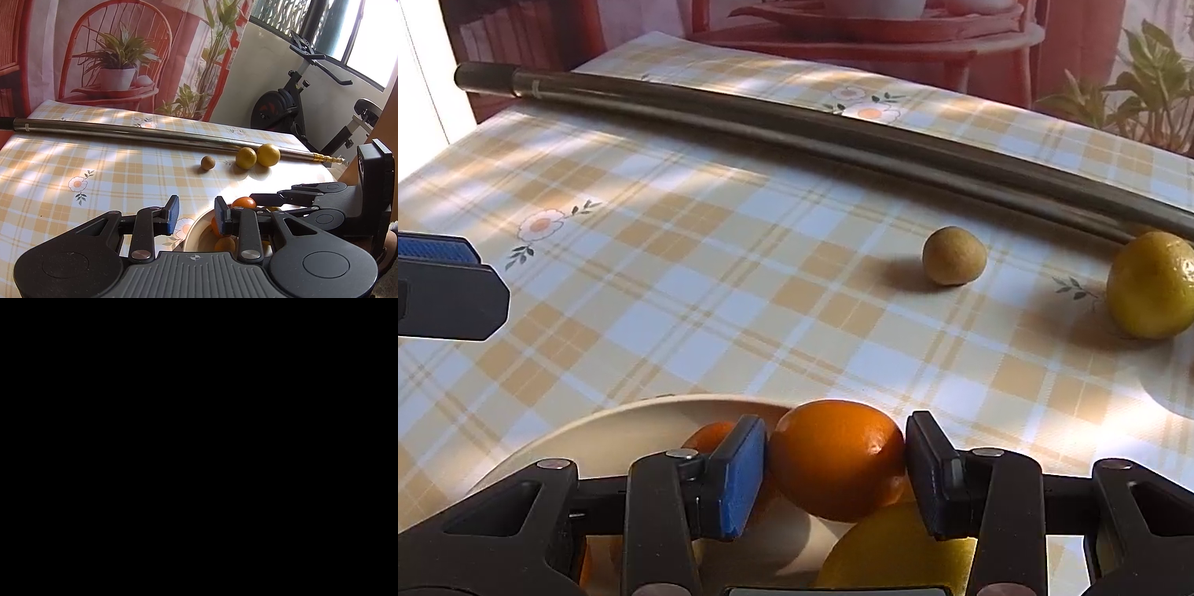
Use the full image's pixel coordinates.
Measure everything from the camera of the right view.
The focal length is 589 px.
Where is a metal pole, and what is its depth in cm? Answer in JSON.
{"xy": [784, 133], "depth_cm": 34.8}
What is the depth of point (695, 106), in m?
0.372
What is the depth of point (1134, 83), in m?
0.703
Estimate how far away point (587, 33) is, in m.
0.588
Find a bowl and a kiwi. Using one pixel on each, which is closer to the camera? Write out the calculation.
Bowl: pixel (604, 428), depth ≈ 18.9 cm
Kiwi: pixel (955, 254), depth ≈ 25.7 cm
Depths: 18.9 < 25.7
Closer to the camera: bowl
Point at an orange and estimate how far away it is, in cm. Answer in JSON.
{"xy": [839, 459], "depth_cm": 13.0}
